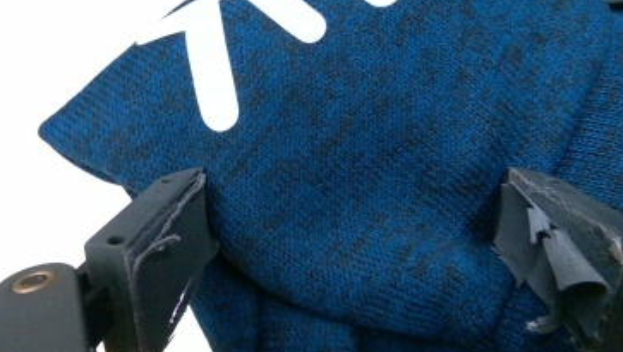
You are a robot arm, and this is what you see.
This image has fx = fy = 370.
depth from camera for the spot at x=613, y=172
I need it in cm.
Around 9.3 centimetres.
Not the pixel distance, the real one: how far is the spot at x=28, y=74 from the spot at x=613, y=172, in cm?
Around 21.6 centimetres.
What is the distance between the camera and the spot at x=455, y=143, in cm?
Estimated at 9.6 centimetres.
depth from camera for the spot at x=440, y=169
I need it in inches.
It's about 3.7 inches away.
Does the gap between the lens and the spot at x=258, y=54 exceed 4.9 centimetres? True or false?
true
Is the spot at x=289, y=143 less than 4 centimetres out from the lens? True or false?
false
